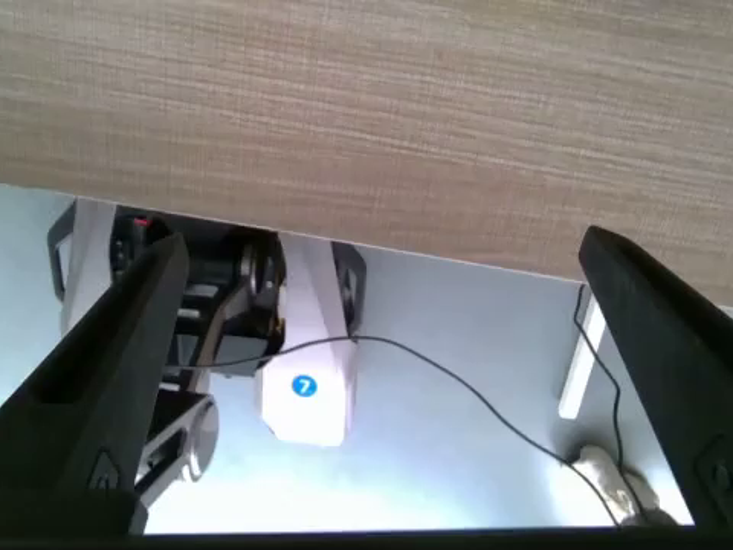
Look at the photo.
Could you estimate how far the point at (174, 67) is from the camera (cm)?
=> roughly 27.9 cm
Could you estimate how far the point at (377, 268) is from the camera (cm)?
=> roughly 108.6 cm
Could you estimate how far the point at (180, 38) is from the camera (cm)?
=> roughly 27.4 cm
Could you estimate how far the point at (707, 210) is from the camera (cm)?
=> roughly 29.6 cm
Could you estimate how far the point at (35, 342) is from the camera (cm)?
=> roughly 115.8 cm
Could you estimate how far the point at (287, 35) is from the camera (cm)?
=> roughly 27.2 cm
